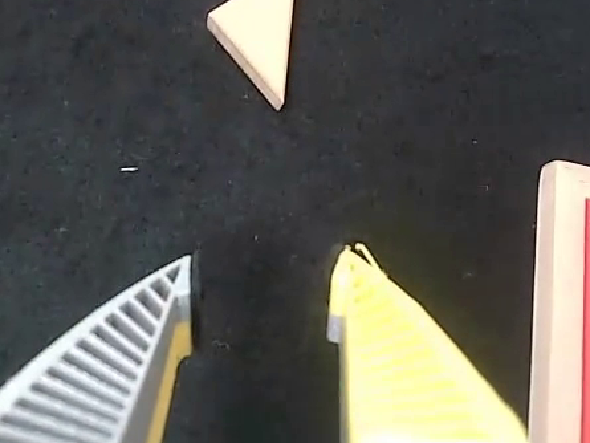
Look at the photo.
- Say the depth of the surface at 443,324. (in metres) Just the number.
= 0.177
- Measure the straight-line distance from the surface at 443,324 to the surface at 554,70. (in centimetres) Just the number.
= 9.2
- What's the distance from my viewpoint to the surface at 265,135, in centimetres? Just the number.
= 17.7
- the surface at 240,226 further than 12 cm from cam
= yes
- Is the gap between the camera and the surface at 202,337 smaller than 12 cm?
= no
